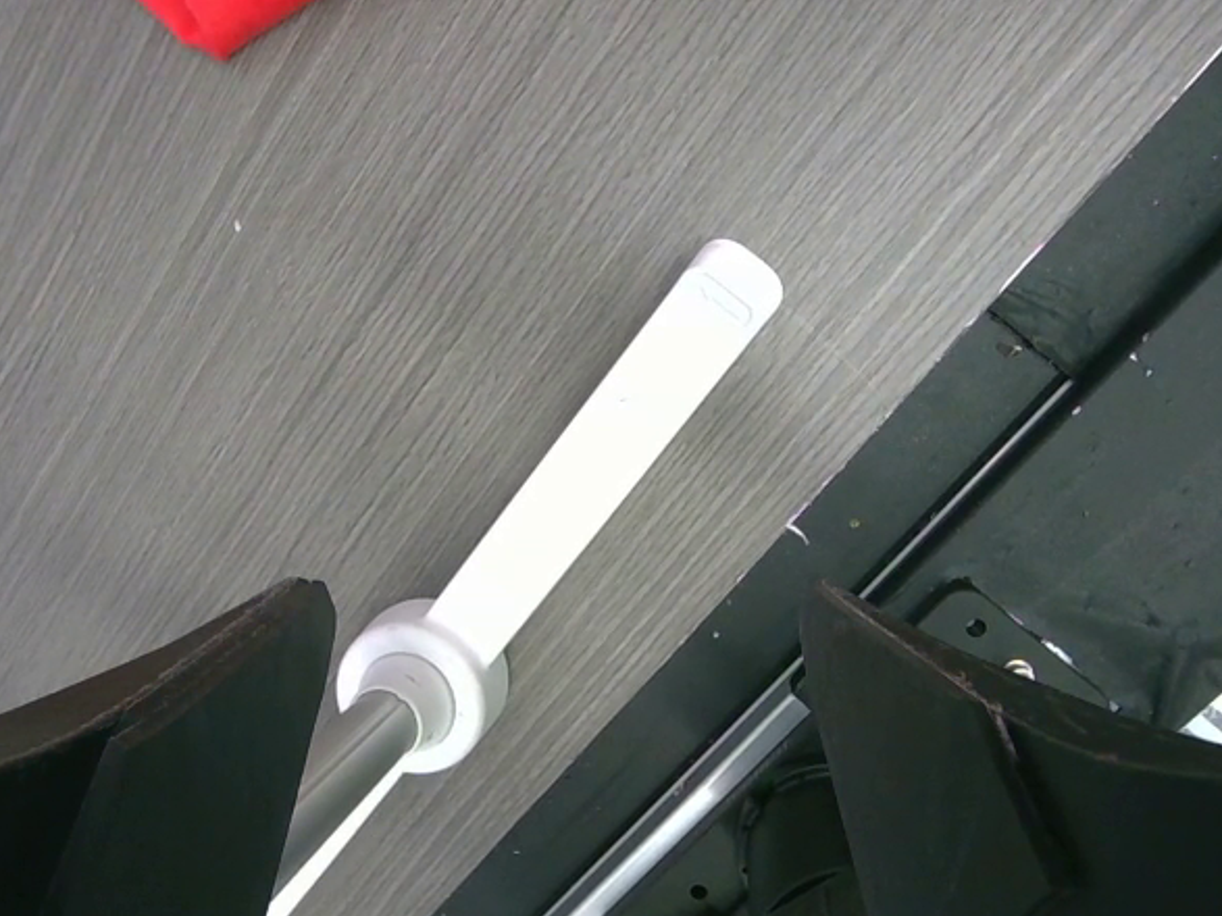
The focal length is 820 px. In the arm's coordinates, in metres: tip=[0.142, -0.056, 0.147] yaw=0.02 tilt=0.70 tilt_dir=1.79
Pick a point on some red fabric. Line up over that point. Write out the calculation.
Red fabric: at (217, 23)
Where the gripper would land: (626, 485)
Gap right in the picture ≈ -0.135 m
Gap up in the picture ≈ 0.145 m
Picture right, in the arm's axes = (cos(yaw), sin(yaw)) = (cos(0.02), sin(0.02)) = (1.000, 0.020)
Picture up, in the arm's axes = (-sin(yaw), cos(yaw)) = (-0.020, 1.000)
Move = gap right · picture right + gap up · picture up = -0.135 · (1.000, 0.020) + 0.145 · (-0.020, 1.000) = (-0.138, 0.142) m
New position = tip + move = (0.142, -0.056) + (-0.138, 0.142) = (0.004, 0.086) m
Length of the move = √((-0.138)² + 0.142²) = 0.198 m
Already lined up (within 0.02 m)? 0.198 ≥ 0.02, so no
